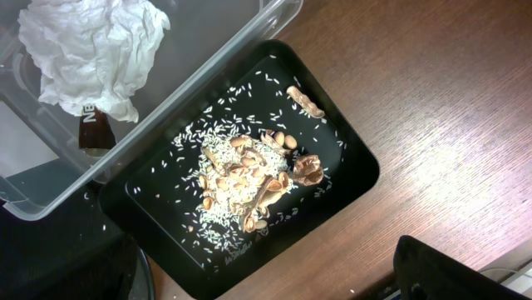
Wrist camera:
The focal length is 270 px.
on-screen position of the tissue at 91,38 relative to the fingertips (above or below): Above
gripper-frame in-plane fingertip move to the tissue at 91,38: Left: 15.5 centimetres, up: 6.1 centimetres
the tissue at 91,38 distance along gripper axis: 18.6 centimetres
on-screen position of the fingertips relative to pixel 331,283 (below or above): Above
